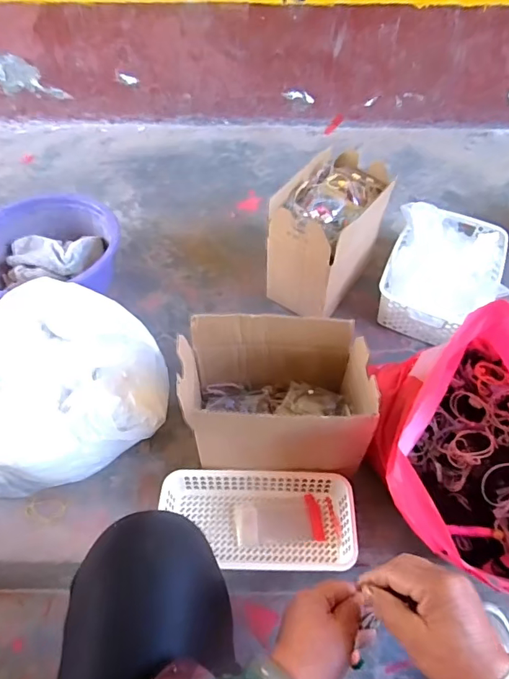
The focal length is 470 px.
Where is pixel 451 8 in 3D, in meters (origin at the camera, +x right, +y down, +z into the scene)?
(0.498, -0.838, 1.179)

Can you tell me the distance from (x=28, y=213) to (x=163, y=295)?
1.101 ft

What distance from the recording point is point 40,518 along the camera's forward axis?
70.1 cm

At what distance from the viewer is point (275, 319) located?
2.138ft

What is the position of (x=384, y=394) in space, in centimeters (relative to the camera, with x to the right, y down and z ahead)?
(20.2, 8.5, 73.0)

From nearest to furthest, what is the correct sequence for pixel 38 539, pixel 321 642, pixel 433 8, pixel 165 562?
pixel 321 642, pixel 165 562, pixel 38 539, pixel 433 8

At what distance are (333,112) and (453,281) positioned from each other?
744 millimetres

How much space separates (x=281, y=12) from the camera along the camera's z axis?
1185 mm

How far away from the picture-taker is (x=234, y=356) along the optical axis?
700 mm

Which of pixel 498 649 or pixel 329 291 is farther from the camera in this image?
pixel 329 291

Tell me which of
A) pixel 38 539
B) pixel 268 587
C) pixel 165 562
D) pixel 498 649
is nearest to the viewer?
pixel 498 649

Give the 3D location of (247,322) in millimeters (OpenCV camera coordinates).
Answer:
(-10, -23, 651)

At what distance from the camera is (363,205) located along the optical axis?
0.83m

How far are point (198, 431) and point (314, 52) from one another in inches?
45.50

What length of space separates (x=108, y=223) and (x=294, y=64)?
2.463 ft

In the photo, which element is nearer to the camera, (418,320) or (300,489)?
(300,489)

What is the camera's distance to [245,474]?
0.70 meters

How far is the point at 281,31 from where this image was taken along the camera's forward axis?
122.5 centimetres

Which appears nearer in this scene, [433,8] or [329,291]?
[329,291]

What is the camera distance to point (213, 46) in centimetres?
125.3

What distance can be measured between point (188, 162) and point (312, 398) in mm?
850

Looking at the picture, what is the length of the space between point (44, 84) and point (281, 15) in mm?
679

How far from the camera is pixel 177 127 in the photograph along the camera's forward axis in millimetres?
1415
